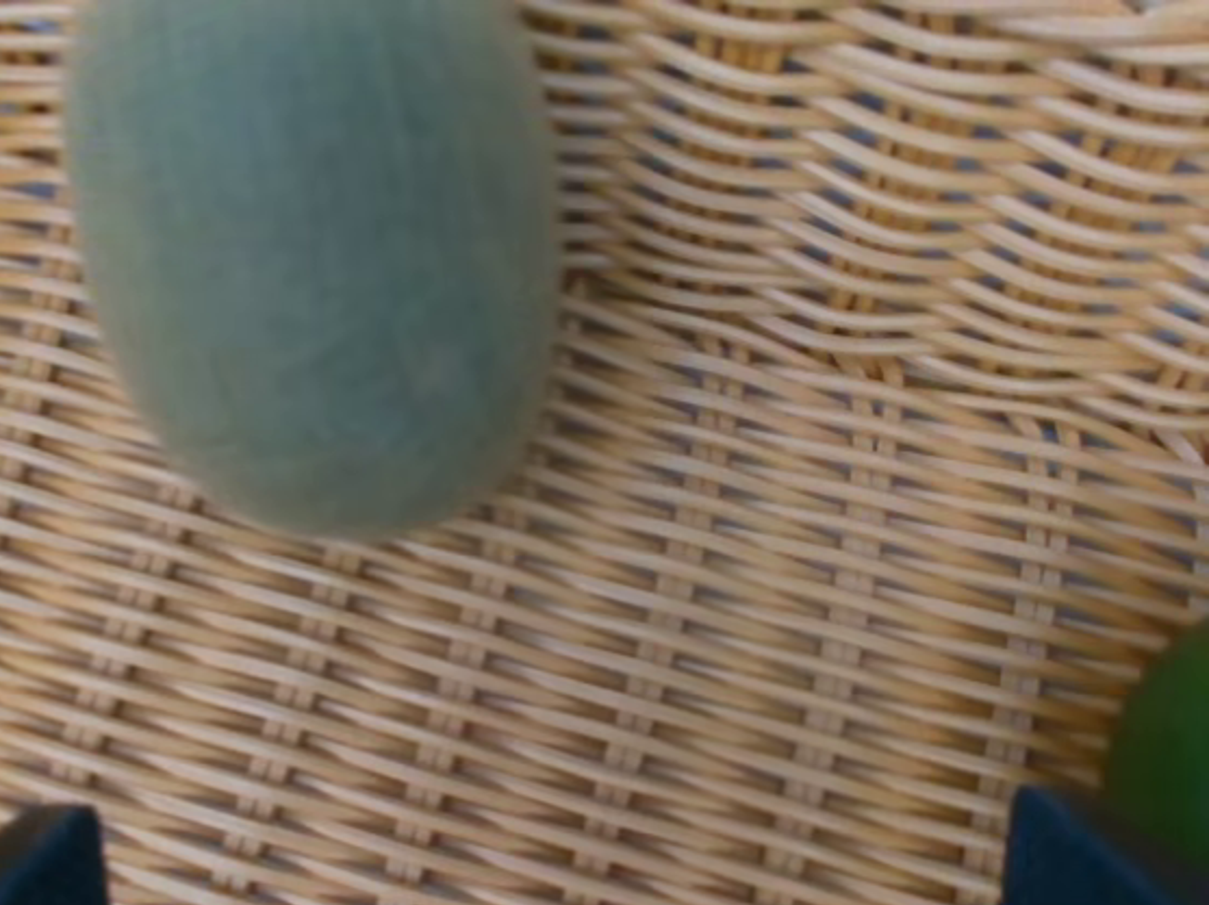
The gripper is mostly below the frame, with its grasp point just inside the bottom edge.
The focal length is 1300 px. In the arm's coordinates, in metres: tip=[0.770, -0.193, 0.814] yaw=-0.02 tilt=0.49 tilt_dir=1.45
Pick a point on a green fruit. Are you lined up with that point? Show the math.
Green fruit: at (1157, 760)
Going straight down, the gripper lands at: (519, 793)
Gap right in the picture ~ 0.082 m
Gap up in the picture ~ 0.006 m
Picture right, in the arm's axes = (cos(yaw), sin(yaw)) = (cos(-0.02), sin(-0.02)) = (1.000, -0.020)
Picture up, in the arm's axes = (-sin(yaw), cos(yaw)) = (0.020, 1.000)
Move = gap right * picture right + gap up * picture up = 0.082 * (1.000, -0.020) + 0.006 * (0.020, 1.000) = (0.082, 0.004) m
New position = tip + move = (0.770, -0.193) + (0.082, 0.004) = (0.852, -0.189) m
Length of the move = sqrt(0.082**2 + 0.004**2) = 0.082 m
Lined up (within 0.02 m)? 0.082 >= 0.02, so no
